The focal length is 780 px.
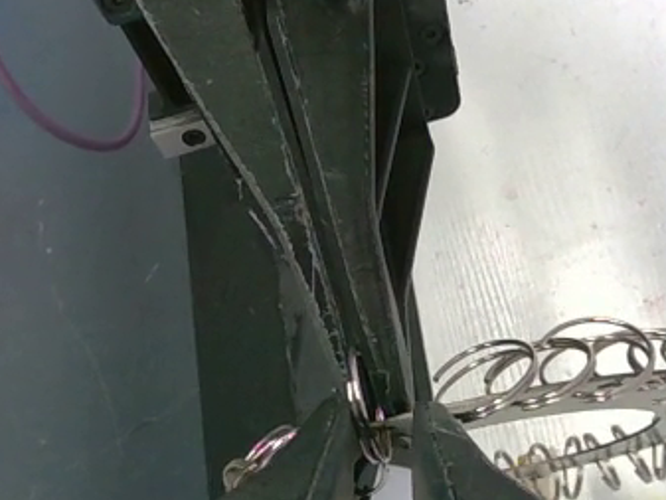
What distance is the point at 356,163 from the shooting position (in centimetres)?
14.2

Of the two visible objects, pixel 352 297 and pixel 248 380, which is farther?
pixel 248 380

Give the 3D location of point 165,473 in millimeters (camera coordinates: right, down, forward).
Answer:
(-108, 145, 502)

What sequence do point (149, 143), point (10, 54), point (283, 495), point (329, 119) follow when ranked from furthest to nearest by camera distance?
1. point (10, 54)
2. point (149, 143)
3. point (329, 119)
4. point (283, 495)

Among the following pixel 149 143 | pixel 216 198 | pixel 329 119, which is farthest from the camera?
pixel 149 143

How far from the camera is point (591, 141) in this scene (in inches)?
16.43

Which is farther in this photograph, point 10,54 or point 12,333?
point 10,54

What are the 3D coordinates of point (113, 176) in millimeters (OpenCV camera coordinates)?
(-164, -54, 609)

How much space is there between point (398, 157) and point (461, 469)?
3.91 inches

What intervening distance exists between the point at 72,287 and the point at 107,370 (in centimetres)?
8.0

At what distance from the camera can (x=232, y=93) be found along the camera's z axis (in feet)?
0.466

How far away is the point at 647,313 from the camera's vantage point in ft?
1.228

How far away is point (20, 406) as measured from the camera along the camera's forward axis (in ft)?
1.940

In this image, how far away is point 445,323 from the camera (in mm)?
431

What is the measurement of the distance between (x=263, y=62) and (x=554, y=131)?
32.1 centimetres

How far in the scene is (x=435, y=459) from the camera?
10.7 cm

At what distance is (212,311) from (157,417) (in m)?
0.080

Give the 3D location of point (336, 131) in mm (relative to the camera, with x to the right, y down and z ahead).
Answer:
(1, -21, 141)

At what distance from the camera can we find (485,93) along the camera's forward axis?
1.514 ft

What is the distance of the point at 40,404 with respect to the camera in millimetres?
581

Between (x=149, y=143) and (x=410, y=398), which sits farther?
(x=149, y=143)

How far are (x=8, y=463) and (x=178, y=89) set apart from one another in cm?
47.7

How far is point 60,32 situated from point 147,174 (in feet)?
0.622
